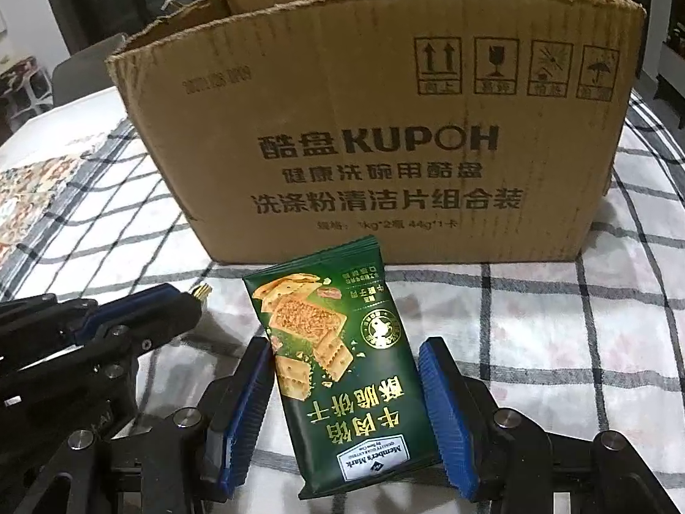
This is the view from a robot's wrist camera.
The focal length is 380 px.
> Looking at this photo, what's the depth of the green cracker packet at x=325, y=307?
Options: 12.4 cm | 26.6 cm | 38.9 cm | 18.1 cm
12.4 cm
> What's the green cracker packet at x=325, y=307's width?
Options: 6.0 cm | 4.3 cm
4.3 cm
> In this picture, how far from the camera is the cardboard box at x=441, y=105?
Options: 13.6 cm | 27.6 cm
13.6 cm
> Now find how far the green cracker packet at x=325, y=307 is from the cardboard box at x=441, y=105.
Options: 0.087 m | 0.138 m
0.087 m
